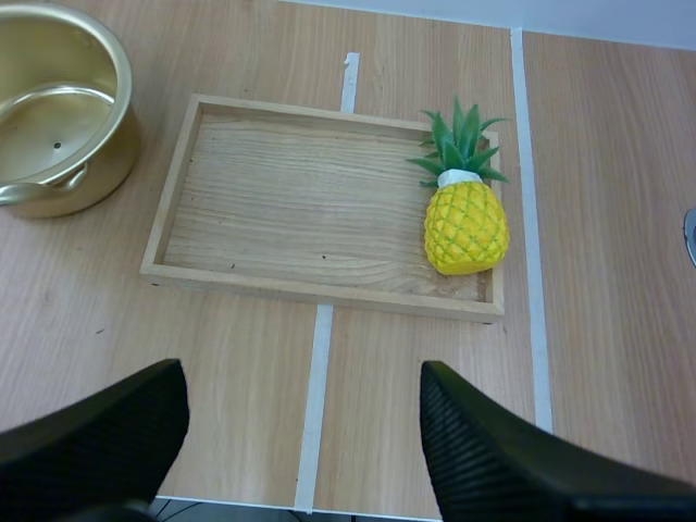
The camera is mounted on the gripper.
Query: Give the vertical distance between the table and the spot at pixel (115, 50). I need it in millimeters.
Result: roughly 74 mm
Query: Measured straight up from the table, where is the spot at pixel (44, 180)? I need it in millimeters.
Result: roughly 72 mm
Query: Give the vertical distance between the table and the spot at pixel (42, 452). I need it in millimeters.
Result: roughly 239 mm
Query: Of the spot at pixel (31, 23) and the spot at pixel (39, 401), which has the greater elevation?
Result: the spot at pixel (31, 23)
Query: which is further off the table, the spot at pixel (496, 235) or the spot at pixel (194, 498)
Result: the spot at pixel (496, 235)
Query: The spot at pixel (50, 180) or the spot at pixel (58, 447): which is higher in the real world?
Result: the spot at pixel (58, 447)
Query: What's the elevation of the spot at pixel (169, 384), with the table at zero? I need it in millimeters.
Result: roughly 199 mm
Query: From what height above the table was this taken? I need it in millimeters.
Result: roughly 313 mm
